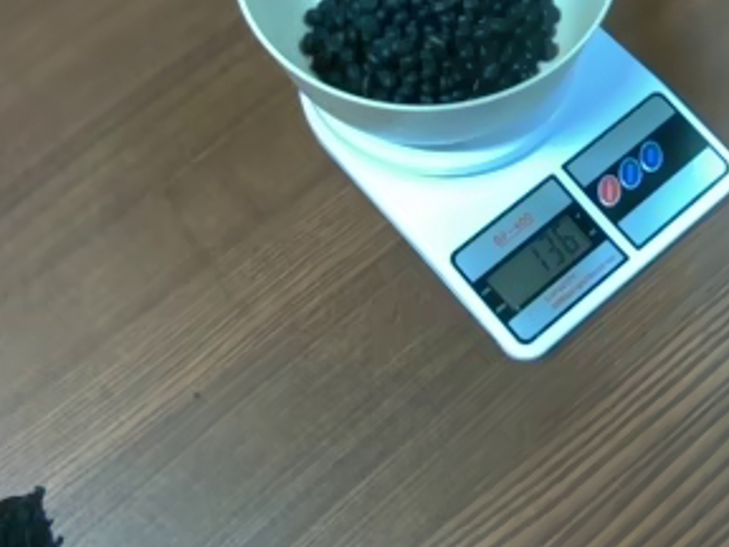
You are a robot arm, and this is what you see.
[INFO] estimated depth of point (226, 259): 42.1 cm
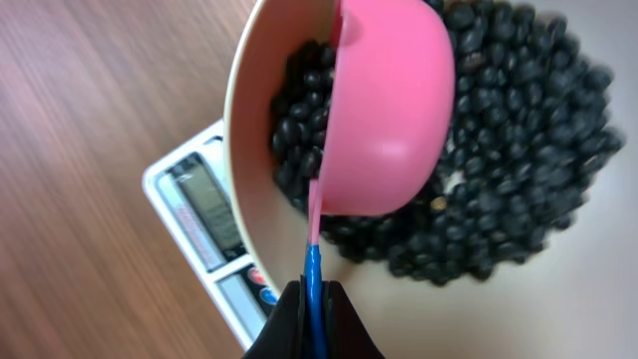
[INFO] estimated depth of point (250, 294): 19.5 cm
